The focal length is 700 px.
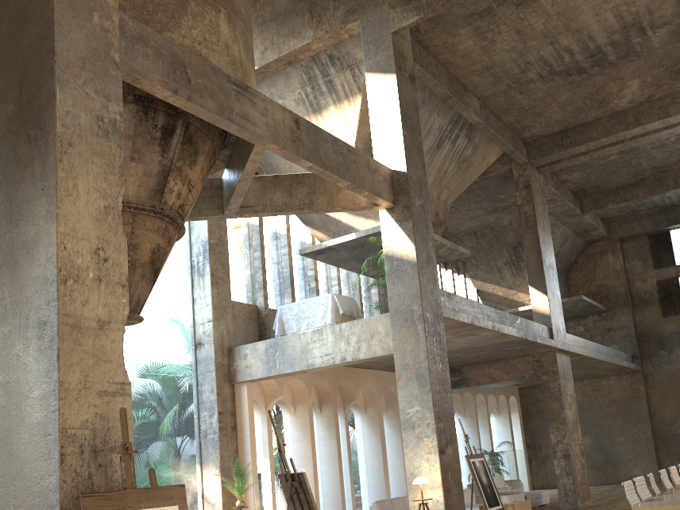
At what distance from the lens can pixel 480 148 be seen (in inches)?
699

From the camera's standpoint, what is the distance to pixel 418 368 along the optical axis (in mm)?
10908

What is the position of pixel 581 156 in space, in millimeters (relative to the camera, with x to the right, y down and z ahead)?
(6260, -2524, 18395)

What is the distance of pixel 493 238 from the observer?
928 inches

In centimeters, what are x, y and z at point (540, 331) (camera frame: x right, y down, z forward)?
(481, 184, 1658)

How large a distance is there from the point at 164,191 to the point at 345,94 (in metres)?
6.07

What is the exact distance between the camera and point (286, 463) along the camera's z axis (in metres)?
6.06

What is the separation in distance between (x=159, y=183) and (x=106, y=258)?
3573mm

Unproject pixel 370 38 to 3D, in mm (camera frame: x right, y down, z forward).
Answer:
(543, -3779, 12753)

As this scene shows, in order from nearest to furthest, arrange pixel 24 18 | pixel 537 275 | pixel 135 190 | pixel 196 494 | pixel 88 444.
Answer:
pixel 88 444, pixel 24 18, pixel 135 190, pixel 537 275, pixel 196 494

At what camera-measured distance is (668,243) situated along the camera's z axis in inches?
983

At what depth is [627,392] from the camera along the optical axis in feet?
79.8

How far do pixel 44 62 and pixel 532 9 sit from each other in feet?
32.7

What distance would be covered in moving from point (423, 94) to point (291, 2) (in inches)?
129

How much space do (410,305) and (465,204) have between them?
34.2ft

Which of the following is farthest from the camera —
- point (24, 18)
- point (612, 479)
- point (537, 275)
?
point (612, 479)

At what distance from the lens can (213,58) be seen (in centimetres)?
876

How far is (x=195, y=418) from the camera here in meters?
47.4

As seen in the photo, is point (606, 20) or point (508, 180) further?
point (508, 180)

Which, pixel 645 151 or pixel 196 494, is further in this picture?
pixel 196 494

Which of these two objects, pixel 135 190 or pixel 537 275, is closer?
pixel 135 190

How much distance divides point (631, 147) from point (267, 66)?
31.8 ft

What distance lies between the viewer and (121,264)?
5.56 metres
